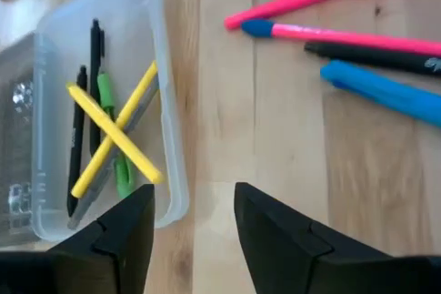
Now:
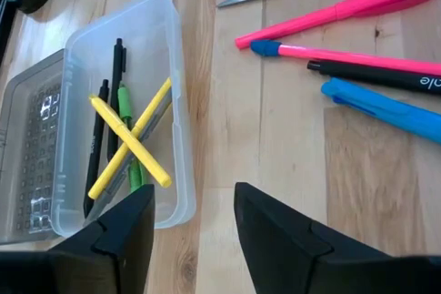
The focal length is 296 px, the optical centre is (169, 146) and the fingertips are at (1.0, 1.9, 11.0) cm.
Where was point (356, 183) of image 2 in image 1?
[358, 173]
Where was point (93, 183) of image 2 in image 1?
[75, 180]
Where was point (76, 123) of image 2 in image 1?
[54, 115]
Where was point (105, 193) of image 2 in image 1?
[89, 191]
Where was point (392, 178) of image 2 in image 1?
[396, 168]
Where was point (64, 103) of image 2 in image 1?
[38, 93]
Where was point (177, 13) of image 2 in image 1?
out of view
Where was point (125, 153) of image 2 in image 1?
[109, 147]
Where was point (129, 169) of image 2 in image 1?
[115, 164]
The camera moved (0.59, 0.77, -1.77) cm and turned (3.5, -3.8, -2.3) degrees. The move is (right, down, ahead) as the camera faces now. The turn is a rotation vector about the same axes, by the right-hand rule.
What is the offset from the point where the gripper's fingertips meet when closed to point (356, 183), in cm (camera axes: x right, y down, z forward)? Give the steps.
In image 1: (358, 173)
Lens distortion: small
Corrected for the turn = (358, 173) rotated by (-3.5, 3.8, 2.3) degrees = (387, 201)
Disparity in x = 387 - 356 = 31 px
Pixels from centre = 387 - 169 = 218 px
Depth = (focal length * move right - pixels from centre * move ahead) / disparity = (296 * 0.59 - 218 * (-1.77)) / 31 = (174.64 - (-385.86)) / 31 = 560.5 / 31 = 18.1 cm
Right of the camera ≈ 11.6 cm
Down from the camera ≈ 2.3 cm
Offset = (right, down, depth) - fingertips = (11.6, 2.3, 18.1) - (1.0, 1.9, 11.0) = (10.6, 0.4, 7.1) cm
Between the fingers? no
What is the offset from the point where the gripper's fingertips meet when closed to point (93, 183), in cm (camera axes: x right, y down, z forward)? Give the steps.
In image 1: (75, 180)
Lens distortion: small
Corrected for the turn = (75, 180) rotated by (-3.5, 3.8, 2.3) degrees = (94, 194)
Disparity in y = 194 - 183 = 11 px
Pixels from centre = 194 - 146 = 48 px
Depth = (focal length * move down - pixels from centre * move ahead) / disparity = (296 * 0.77 - 48 * (-1.77)) / 11 = (227.92 - (-84.96)) / 11 = 312.88 / 11 = 28.4 cm
Right of the camera = (x - centre x) * depth / focal length = (93 - 169) * 28.4 / 296 = -7.3 cm
Down from the camera = (y - centre y) * depth / focal length = (183 - 146) * 28.4 / 296 = 3.5 cm
Offset = (right, down, depth) - fingertips = (-7.3, 3.5, 28.4) - (1.0, 1.9, 11.0) = (-8.3, 1.6, 17.4) cm
Between the fingers? no
